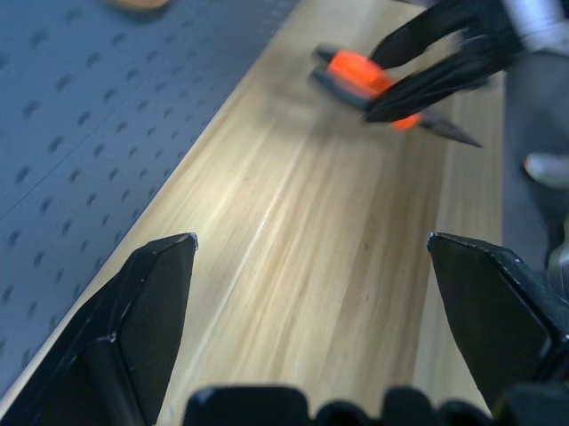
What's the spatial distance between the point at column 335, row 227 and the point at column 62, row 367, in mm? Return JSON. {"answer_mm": 255}
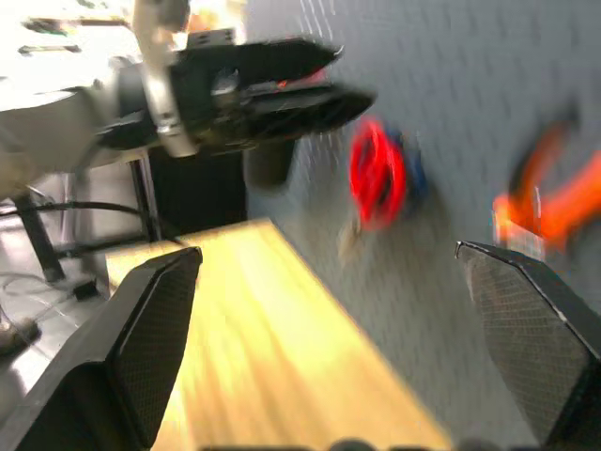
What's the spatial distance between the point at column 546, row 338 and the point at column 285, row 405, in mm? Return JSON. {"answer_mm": 366}
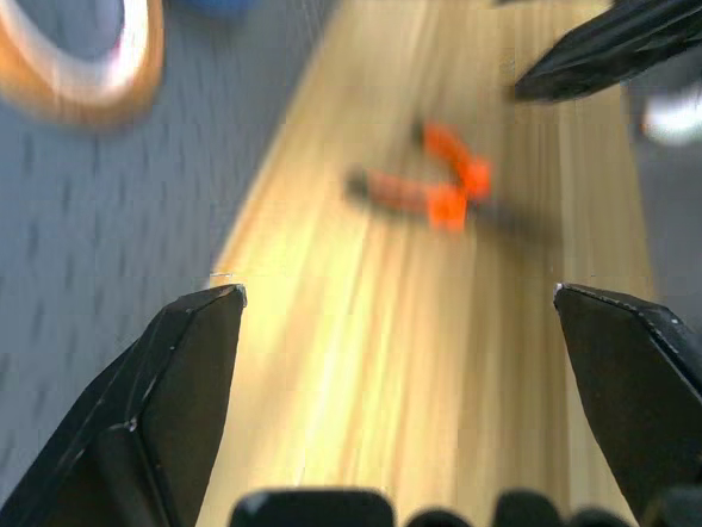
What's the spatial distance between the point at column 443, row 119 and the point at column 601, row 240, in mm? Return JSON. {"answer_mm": 159}
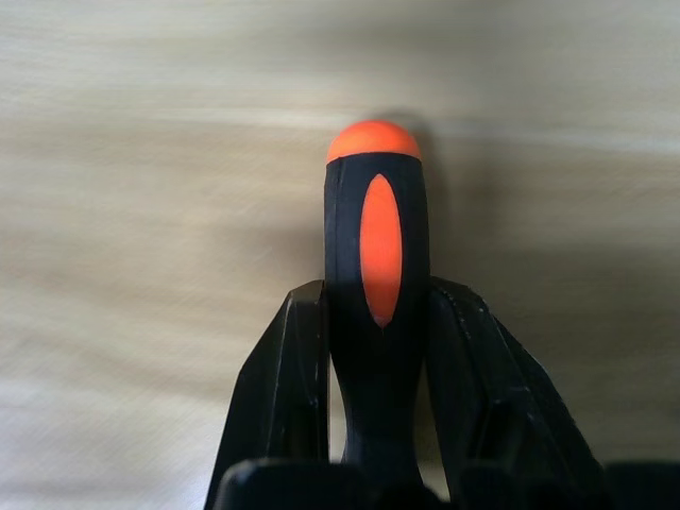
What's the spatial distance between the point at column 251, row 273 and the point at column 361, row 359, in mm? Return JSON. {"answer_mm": 40}
